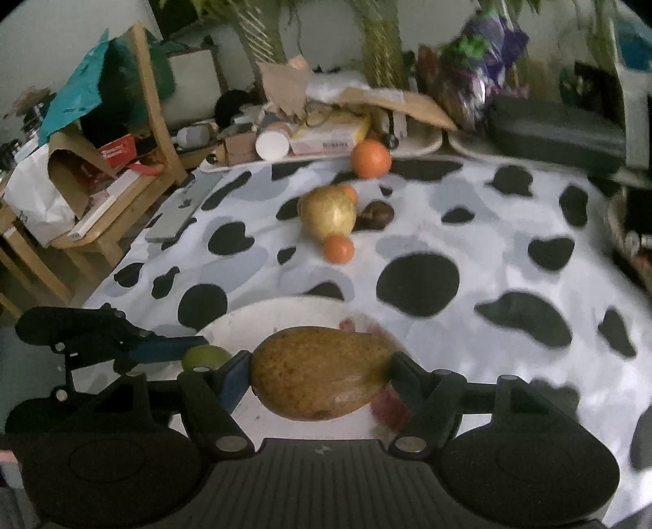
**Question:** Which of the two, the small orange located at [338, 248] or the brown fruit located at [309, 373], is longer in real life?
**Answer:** The brown fruit

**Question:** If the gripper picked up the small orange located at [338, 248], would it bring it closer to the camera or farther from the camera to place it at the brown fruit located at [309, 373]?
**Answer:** Closer

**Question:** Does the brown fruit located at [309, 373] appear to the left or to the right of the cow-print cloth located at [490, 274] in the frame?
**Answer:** Left

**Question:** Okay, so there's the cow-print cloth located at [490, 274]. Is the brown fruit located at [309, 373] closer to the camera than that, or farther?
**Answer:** Closer

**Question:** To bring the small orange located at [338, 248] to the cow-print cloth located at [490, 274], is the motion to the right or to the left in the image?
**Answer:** Right

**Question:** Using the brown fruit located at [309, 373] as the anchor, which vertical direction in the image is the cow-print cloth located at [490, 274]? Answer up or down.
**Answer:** Up

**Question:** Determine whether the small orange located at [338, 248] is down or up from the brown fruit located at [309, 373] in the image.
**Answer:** Up

